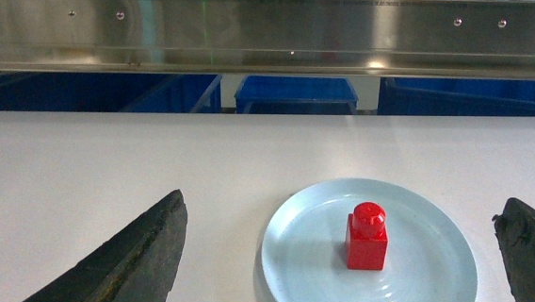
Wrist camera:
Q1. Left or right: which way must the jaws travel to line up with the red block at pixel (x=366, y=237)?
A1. right

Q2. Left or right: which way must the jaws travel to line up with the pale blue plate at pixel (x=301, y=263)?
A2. left

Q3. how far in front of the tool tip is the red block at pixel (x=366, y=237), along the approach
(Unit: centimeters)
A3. 14.4 centimeters

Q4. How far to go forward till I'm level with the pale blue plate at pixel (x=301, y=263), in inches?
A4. 5.7 inches

